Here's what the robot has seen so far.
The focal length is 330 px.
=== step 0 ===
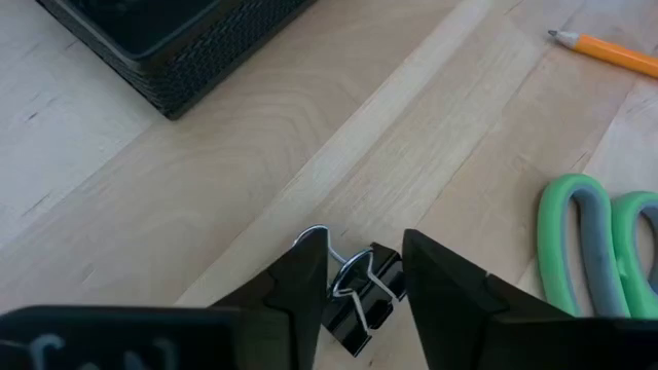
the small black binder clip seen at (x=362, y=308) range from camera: 4.6in
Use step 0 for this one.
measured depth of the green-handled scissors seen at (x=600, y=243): 5.4in
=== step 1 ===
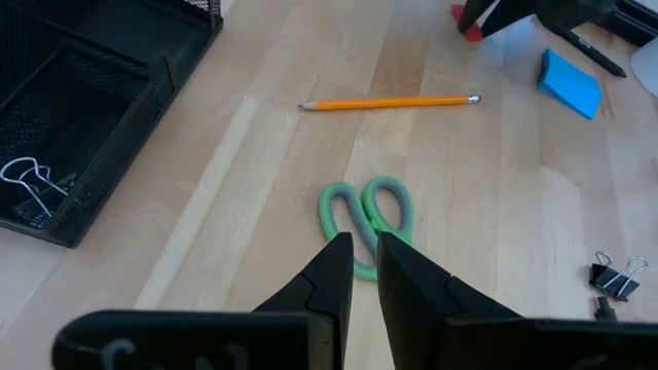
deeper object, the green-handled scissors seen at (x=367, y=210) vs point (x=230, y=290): the green-handled scissors seen at (x=367, y=210)
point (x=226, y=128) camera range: 9.7in
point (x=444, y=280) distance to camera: 2.8in
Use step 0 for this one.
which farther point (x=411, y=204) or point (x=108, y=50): point (x=411, y=204)
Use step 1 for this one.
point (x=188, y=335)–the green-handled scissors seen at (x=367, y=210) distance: 8.4in
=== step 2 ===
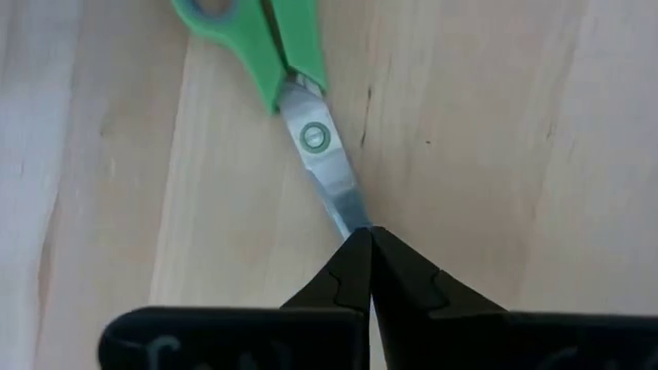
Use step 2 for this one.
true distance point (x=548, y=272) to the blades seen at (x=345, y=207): 3.0in
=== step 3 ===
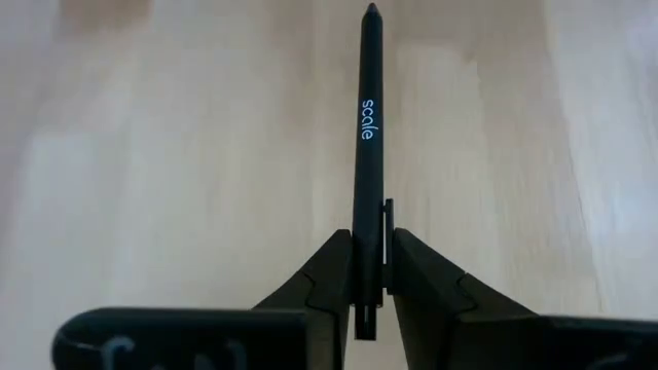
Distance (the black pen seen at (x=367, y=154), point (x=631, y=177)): 6.6in
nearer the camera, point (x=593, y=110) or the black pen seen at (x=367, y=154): the black pen seen at (x=367, y=154)
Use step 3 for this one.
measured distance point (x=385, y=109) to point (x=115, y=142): 5.4in
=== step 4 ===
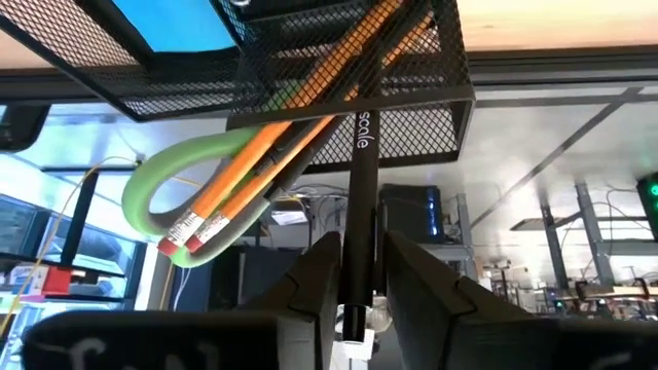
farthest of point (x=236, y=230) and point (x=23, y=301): point (x=23, y=301)
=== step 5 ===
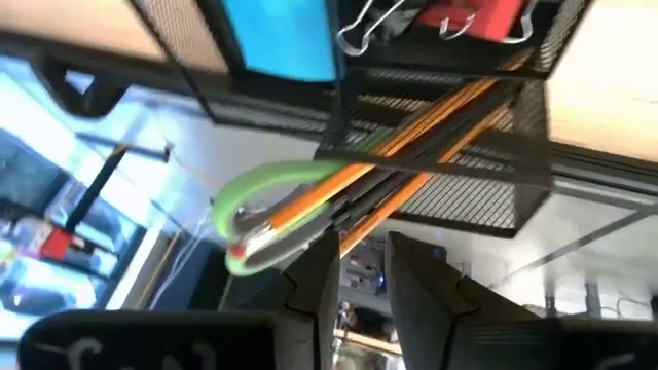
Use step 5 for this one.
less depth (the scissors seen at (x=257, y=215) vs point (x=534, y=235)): the scissors seen at (x=257, y=215)
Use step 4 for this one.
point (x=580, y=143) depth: 81.9in
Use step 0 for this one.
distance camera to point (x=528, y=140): 5.9in
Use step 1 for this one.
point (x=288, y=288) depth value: 2.6in
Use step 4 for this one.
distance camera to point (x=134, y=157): 89.9in
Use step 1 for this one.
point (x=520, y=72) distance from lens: 15.0in
